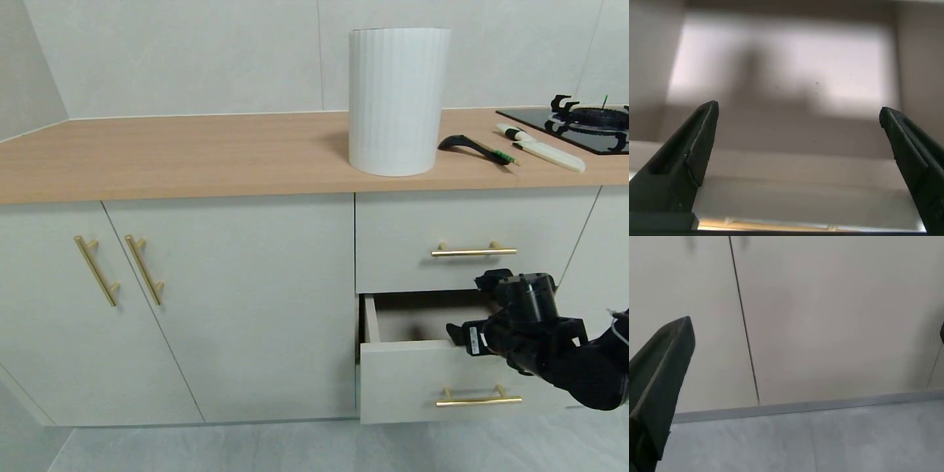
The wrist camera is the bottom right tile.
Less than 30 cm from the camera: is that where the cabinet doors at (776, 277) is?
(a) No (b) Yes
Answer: (a) No
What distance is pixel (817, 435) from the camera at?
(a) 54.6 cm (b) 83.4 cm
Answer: (b) 83.4 cm
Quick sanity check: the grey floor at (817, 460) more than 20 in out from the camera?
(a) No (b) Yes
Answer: (b) Yes
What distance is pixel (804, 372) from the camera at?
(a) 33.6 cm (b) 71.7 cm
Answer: (b) 71.7 cm
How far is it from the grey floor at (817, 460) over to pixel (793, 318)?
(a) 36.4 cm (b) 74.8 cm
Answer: (a) 36.4 cm
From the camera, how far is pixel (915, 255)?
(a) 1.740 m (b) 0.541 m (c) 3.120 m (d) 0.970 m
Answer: (b) 0.541 m
